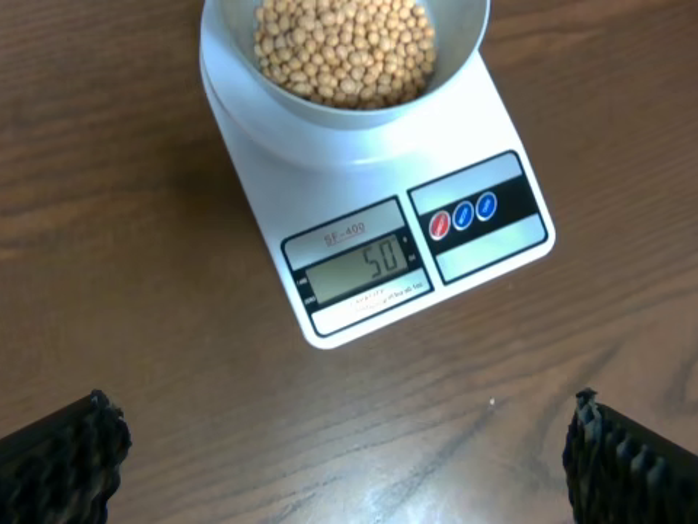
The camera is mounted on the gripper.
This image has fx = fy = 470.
- Estimate the camera's range to the surface at [674, 255]. Answer in mm. No need to be exact. Leave out the unit.
= 286
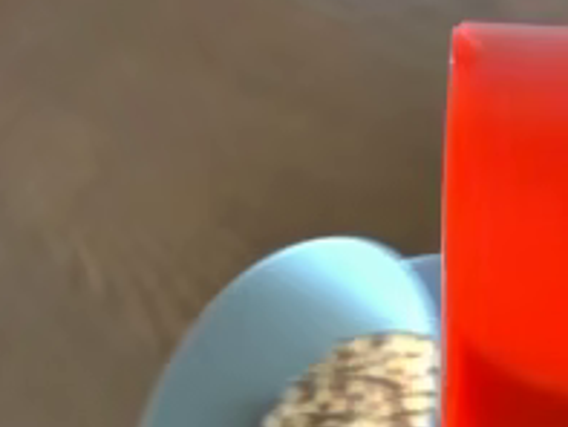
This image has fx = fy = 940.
- Estimate the camera's range to the surface at [425, 347]. Answer in mm. No need to be exact. Leave out the unit.
= 293
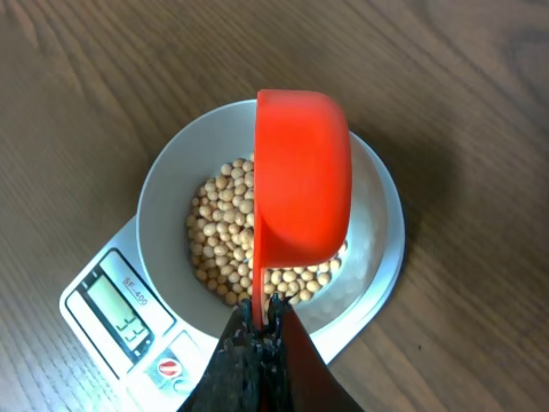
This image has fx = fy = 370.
- Estimate the camera's range to the surface at [506, 149]. Answer in mm. No need to be exact. Leave out the unit.
= 255
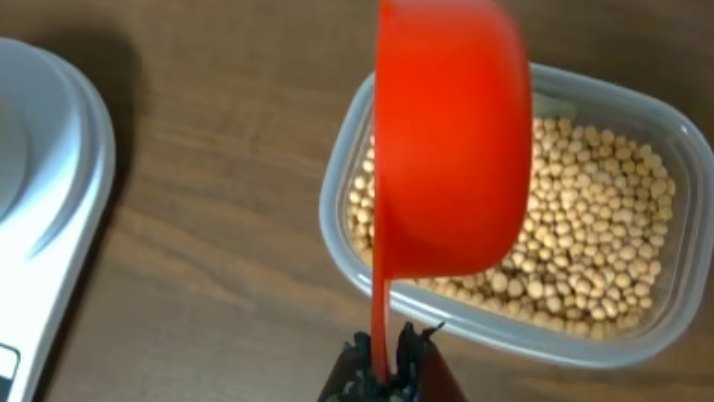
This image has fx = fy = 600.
- Estimate the camera's range to the surface at [122, 142]. Answer in mm. No need to be exact. Leave out the unit.
= 360
